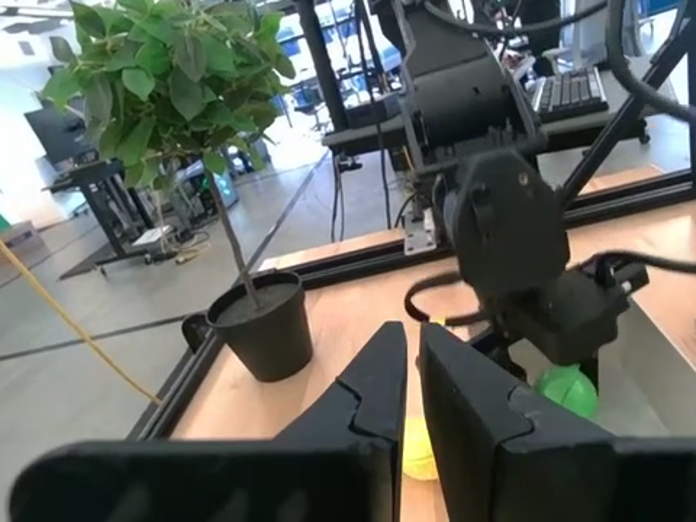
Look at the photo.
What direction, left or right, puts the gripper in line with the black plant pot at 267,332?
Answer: Left
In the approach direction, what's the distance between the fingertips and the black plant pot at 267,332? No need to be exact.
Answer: About 37 cm
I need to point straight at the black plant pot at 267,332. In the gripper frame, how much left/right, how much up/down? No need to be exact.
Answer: Left by 13 cm / down by 19 cm
